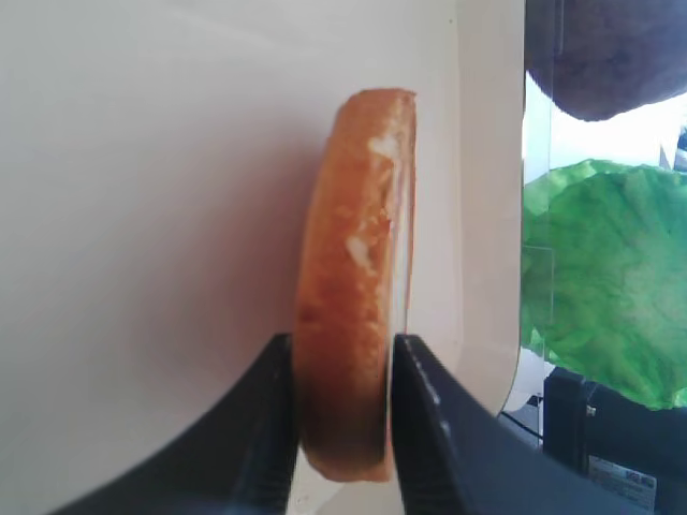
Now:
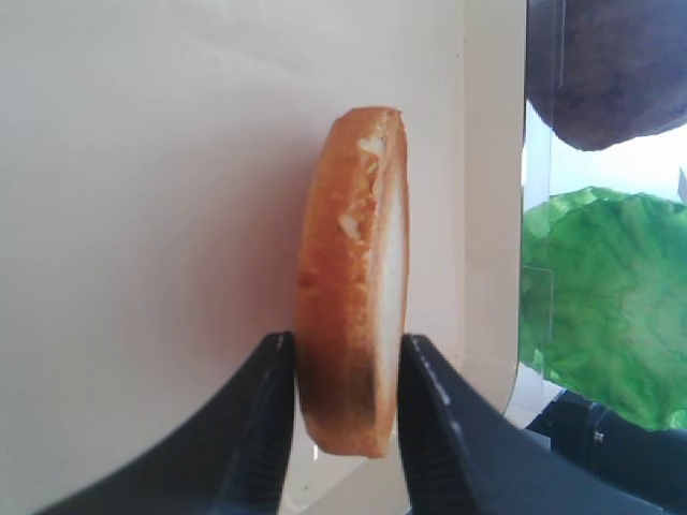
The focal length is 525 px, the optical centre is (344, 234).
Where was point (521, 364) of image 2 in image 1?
[521, 349]
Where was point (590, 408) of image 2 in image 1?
[582, 382]
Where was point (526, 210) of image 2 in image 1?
[525, 186]
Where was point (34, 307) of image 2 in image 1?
out of view
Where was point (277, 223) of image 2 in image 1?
[265, 214]
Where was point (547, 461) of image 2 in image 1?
on the gripper
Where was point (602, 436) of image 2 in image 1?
[595, 410]
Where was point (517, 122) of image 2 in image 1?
[518, 92]
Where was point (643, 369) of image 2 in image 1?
[646, 347]
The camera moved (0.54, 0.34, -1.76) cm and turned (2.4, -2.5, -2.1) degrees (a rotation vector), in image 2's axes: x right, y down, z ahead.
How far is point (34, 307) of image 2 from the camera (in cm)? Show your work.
In image 1: out of view, so can't triangulate
Estimated depth: about 11.8 cm
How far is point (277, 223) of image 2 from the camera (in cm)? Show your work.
In image 1: (265, 214)
Lens distortion: small
With the camera's turn undone = (265, 214) rotated by (-2.4, 2.5, 2.1) degrees = (289, 234)
Disparity in x = 289 - 277 = 12 px
Pixels from centre = 289 - 344 = -55 px
Depth = (focal length * move right - pixels from centre * move ahead) / disparity = (525 * 0.54 - (-55) * (-1.76)) / 12 = (283.5 - 96.8) / 12 = 186.7 / 12 = 15.6 cm
